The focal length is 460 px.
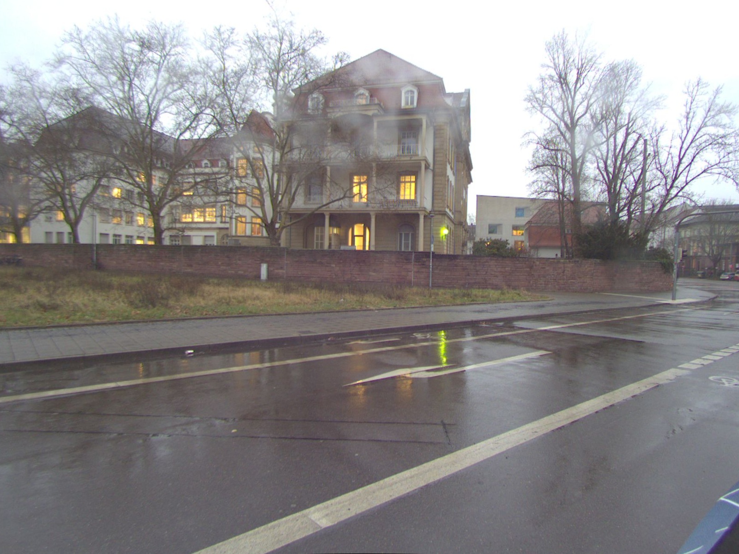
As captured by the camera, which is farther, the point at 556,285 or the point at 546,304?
the point at 556,285

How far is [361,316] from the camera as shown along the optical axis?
13.0 meters

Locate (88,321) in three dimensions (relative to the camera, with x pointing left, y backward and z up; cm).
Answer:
(603, -984, -92)

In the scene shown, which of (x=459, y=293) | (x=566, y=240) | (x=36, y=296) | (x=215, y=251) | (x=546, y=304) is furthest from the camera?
(x=566, y=240)

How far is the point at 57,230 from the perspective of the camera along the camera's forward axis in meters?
63.4

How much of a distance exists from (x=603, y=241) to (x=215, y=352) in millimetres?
31083

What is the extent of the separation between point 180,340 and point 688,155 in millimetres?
38872

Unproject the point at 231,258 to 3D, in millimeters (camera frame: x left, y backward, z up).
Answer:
(10304, -34164, 1330)

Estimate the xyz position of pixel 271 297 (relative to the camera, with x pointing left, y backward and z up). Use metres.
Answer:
(3.36, -15.78, -0.67)

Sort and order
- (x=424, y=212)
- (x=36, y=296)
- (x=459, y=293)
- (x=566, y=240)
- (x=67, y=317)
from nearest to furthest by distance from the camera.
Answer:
1. (x=67, y=317)
2. (x=36, y=296)
3. (x=459, y=293)
4. (x=424, y=212)
5. (x=566, y=240)

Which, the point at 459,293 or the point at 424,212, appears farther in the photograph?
the point at 424,212

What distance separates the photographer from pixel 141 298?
40.2 feet

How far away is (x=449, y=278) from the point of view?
30.6 metres

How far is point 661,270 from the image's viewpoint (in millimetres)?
36610

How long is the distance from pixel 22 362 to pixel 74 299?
17.2 feet

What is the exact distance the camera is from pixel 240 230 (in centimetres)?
6936

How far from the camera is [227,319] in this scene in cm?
1125

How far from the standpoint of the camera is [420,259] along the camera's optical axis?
3060 centimetres

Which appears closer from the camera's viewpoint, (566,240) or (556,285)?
(556,285)

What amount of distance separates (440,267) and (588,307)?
502 inches

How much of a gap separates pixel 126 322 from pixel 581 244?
38.2 meters

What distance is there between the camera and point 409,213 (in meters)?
43.3

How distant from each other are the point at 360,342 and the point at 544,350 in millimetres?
3634
